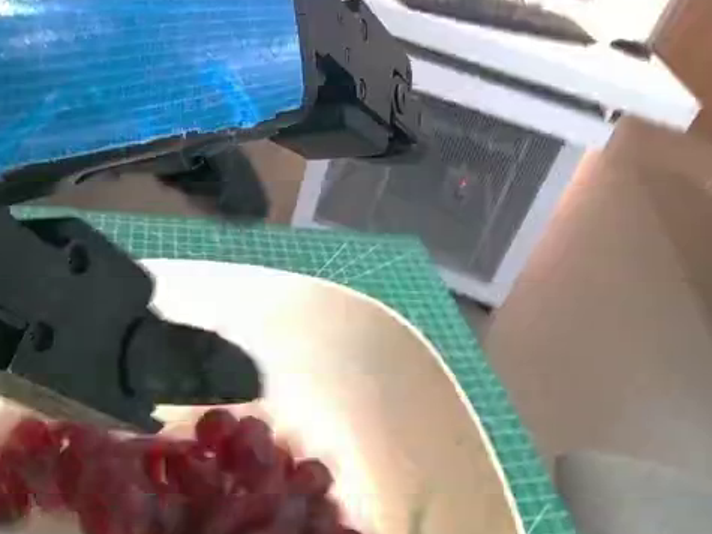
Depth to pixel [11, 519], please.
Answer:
Seen from the camera, pixel [11, 519] lies at a depth of 21.9cm.
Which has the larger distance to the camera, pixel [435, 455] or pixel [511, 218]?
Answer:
Of pixel [435, 455] and pixel [511, 218], the more distant from the viewpoint is pixel [511, 218].
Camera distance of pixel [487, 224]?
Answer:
The estimated depth of pixel [487, 224] from the camera is 163.3cm.
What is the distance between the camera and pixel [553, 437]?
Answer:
The camera sees pixel [553, 437] at a depth of 139.2cm.
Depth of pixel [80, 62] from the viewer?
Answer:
Pixel [80, 62] lies at roughly 5.1cm from the camera.
